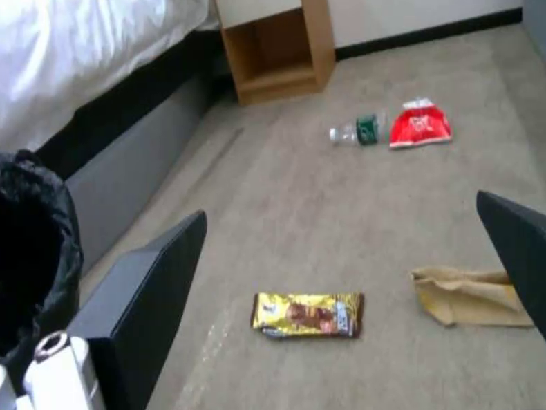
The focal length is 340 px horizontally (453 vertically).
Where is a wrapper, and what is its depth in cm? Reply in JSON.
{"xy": [307, 314], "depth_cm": 60.0}
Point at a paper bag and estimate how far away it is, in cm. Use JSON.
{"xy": [468, 297], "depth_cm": 51.6}
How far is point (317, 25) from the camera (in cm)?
146.2
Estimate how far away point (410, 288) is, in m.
0.60
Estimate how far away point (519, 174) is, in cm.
74.7
